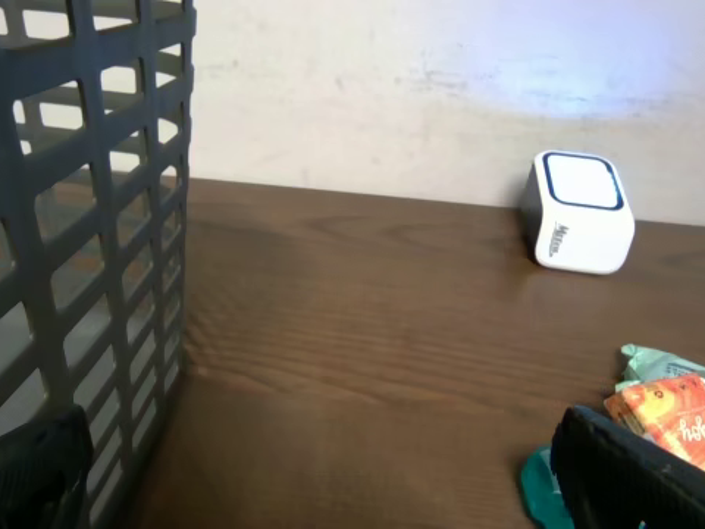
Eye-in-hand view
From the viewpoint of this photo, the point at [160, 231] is 0.203 m away.
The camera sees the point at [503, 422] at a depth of 0.318 m.
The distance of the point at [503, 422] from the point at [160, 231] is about 0.245 m.
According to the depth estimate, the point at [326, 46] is 0.525 m from the camera.
